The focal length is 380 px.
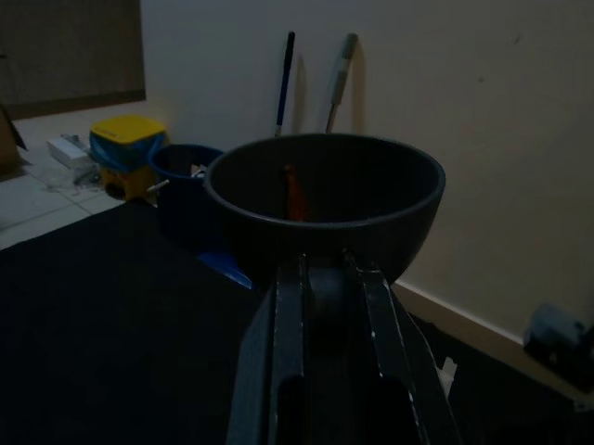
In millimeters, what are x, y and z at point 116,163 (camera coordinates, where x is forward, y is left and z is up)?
(1322, 642, 200)

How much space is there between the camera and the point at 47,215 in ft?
4.123

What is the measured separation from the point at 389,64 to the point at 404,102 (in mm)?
96

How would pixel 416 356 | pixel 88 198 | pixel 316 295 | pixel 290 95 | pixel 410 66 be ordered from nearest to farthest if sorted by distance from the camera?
pixel 416 356
pixel 316 295
pixel 410 66
pixel 290 95
pixel 88 198

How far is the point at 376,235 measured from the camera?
110mm

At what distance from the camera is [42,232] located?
118.0 cm

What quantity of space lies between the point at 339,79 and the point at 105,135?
848 mm

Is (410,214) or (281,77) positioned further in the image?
(281,77)

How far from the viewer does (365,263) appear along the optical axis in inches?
3.54

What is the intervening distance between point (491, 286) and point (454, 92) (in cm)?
49.6

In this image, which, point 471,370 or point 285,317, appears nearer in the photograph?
point 285,317

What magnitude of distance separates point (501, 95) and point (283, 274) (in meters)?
0.874

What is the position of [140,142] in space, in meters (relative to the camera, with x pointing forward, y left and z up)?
(1.300, 0.547, 0.270)

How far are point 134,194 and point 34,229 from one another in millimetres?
330

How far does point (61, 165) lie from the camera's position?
60.89 inches

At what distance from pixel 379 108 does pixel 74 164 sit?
4.002 feet

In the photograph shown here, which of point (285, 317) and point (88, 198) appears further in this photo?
point (88, 198)

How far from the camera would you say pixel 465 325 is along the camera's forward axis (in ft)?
3.375

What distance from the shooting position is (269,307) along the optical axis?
0.080 metres

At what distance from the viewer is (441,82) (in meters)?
0.849

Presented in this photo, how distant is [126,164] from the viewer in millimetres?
1314

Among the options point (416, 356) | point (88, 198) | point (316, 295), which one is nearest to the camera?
point (416, 356)

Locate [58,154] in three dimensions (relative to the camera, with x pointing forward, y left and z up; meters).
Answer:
(1.553, 0.997, 0.273)
